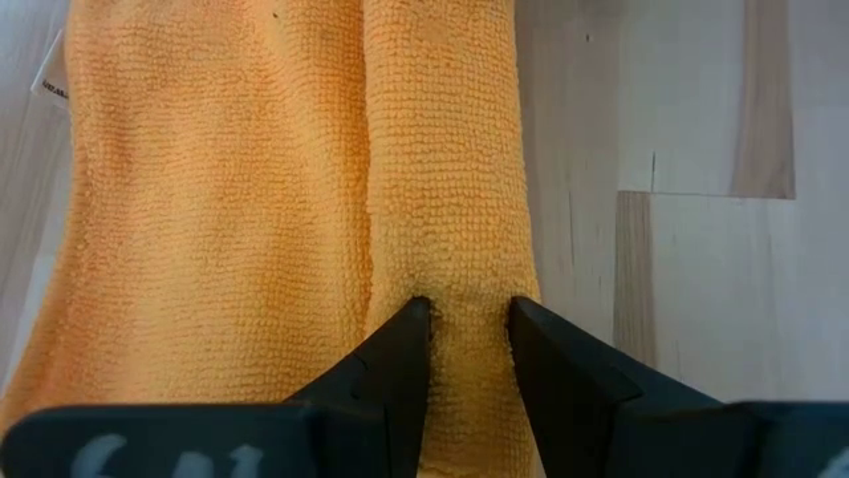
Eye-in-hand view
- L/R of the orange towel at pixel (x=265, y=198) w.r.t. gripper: left
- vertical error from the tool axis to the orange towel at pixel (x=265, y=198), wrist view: up: 1.0 inches
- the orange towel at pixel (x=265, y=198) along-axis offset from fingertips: 1.1 inches
